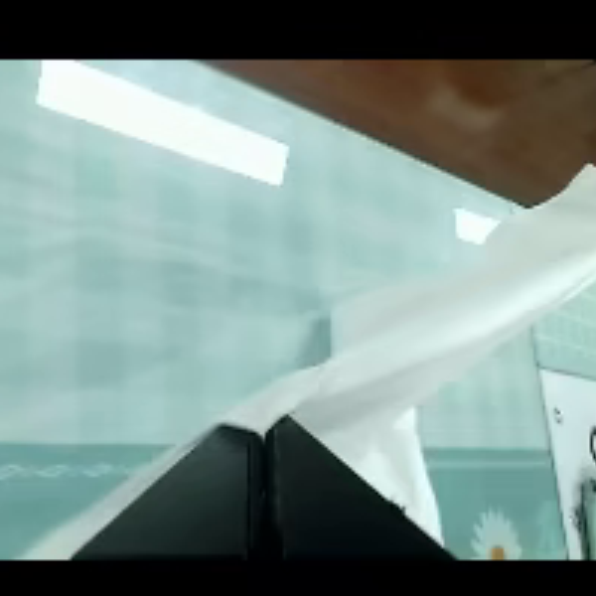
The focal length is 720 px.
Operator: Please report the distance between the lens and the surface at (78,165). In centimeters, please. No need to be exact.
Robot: I'd say 58 cm.
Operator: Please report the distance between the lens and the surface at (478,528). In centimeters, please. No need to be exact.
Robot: I'd say 84 cm.
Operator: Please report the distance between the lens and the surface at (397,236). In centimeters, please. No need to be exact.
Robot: I'd say 88 cm.
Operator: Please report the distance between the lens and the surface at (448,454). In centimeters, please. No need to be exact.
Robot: I'd say 83 cm.
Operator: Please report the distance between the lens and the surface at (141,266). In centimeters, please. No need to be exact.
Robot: I'd say 59 cm.
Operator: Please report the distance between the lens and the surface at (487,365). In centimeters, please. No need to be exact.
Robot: I'd say 95 cm.
